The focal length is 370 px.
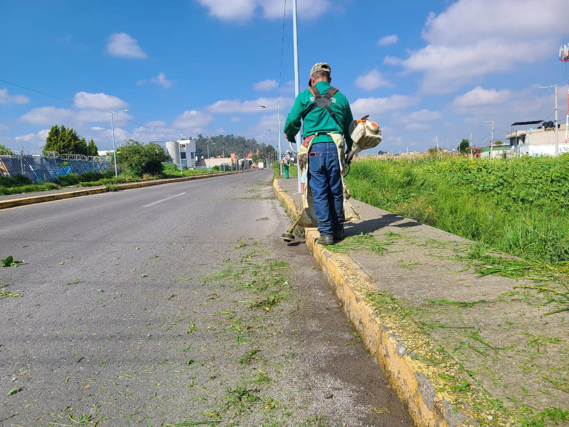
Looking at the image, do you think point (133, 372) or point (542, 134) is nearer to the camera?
point (133, 372)

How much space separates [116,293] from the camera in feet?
10.8

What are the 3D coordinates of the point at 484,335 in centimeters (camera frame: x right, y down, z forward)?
(98, 59, 182)

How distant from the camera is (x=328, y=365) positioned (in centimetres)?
209

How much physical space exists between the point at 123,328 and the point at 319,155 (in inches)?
97.0

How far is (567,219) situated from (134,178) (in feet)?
96.6

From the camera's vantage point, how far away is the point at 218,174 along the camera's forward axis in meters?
54.2

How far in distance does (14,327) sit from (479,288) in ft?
10.5

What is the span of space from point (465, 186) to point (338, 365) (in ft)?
32.9

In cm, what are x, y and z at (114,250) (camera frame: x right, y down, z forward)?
(-225, 49, 494)

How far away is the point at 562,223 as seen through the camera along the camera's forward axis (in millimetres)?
4828

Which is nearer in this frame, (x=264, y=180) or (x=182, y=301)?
(x=182, y=301)

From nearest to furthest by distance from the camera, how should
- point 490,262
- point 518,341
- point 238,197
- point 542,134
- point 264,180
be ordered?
point 518,341 → point 490,262 → point 238,197 → point 264,180 → point 542,134

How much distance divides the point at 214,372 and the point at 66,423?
701mm

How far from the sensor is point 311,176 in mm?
4070

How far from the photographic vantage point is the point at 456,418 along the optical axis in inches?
51.6

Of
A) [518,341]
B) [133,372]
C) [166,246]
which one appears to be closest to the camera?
[518,341]

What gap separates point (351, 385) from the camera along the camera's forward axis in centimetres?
190

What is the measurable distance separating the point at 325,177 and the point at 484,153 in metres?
31.7

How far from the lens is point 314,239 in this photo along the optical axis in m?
4.50

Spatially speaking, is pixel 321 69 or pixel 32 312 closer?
pixel 32 312

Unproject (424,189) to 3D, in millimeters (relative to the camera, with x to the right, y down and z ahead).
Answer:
(3385, -587, 9016)

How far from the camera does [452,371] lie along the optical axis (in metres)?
1.55
